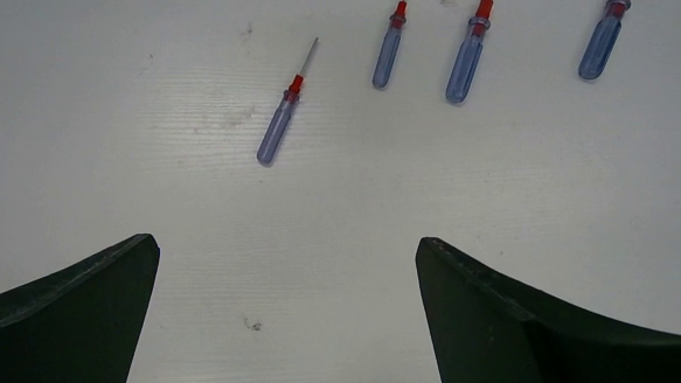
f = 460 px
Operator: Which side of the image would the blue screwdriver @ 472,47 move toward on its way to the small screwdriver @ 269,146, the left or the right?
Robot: left
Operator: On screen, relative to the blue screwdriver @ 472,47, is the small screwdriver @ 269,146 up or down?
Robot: down
